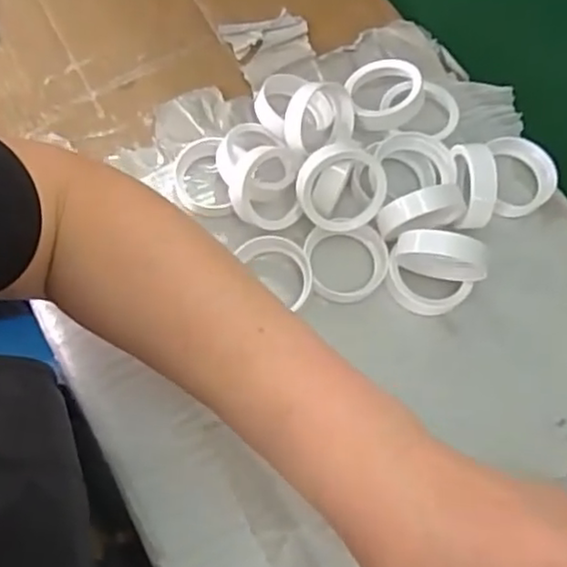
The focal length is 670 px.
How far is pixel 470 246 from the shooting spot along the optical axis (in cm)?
39.6

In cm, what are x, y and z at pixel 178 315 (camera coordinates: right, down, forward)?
(-4.7, 1.4, 28.6)

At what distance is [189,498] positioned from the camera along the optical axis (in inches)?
14.80

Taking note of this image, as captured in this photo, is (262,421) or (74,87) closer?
(262,421)

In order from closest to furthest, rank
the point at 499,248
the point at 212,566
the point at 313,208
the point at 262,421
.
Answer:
the point at 262,421 < the point at 212,566 < the point at 313,208 < the point at 499,248

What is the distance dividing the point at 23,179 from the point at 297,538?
0.799ft

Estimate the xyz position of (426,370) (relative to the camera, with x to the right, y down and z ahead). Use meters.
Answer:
(0.085, 0.053, 0.432)

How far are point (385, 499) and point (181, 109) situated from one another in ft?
1.048

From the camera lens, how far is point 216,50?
0.492m

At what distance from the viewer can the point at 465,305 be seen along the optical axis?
0.440 meters

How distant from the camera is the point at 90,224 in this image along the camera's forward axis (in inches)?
11.64

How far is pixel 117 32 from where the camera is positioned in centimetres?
48.9

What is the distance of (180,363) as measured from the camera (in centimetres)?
28.9

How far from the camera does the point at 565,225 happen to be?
0.471 meters

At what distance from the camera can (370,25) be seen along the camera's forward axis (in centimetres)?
51.8

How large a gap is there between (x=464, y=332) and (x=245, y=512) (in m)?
0.176

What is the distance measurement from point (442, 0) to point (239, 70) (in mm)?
416

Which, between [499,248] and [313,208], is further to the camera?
[499,248]

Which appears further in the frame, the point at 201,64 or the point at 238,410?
the point at 201,64

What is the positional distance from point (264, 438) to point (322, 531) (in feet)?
0.447

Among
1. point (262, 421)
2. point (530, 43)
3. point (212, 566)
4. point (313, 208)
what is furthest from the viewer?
point (530, 43)

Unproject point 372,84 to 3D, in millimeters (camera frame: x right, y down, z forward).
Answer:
(62, -146, 495)

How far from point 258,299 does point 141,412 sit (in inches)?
5.49
